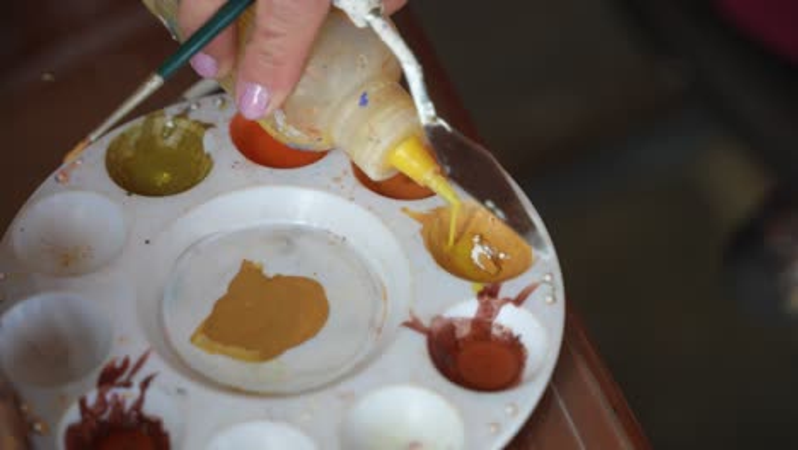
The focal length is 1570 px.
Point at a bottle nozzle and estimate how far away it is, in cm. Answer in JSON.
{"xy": [427, 176], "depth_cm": 46.3}
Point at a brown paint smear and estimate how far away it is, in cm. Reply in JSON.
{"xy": [263, 316], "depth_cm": 47.1}
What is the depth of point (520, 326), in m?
0.468
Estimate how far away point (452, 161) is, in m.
0.464
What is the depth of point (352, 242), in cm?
49.5
